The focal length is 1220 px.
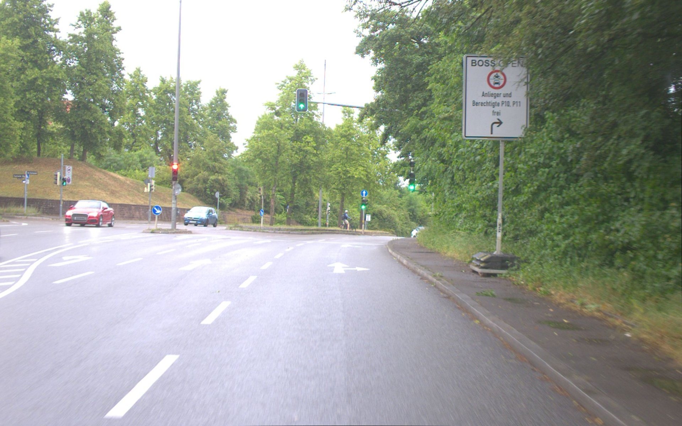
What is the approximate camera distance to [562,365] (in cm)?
1017

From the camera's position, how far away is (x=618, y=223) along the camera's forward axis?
56.8 feet

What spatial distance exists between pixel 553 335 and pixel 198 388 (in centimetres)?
437

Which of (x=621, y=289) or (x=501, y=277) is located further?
(x=501, y=277)

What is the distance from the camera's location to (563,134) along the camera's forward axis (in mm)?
20354

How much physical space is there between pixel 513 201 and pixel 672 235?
383 inches

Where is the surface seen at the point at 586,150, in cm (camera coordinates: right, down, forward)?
(390, -92, 1919)

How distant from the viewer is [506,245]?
24.5 m

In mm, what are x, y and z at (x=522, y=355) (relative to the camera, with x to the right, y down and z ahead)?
(1734, 1373, 11462)

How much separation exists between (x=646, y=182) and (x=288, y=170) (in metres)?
61.4

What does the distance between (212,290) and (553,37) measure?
694 centimetres

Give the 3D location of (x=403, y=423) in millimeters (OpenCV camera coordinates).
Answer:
(423, 1398, 7967)

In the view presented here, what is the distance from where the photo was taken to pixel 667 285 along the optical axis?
46.0 feet

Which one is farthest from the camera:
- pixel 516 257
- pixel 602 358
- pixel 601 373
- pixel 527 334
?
pixel 516 257

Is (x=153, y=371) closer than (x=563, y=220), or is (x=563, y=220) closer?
(x=153, y=371)

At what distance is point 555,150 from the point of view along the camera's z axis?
20.4 metres

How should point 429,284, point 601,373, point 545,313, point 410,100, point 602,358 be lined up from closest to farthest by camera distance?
point 601,373 < point 602,358 < point 545,313 < point 429,284 < point 410,100

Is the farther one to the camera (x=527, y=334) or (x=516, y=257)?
(x=516, y=257)

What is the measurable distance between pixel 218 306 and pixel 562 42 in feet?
18.5

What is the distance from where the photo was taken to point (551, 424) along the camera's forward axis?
800cm

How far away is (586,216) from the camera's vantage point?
61.3ft

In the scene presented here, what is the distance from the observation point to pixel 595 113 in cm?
1955

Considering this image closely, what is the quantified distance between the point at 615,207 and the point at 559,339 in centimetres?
604
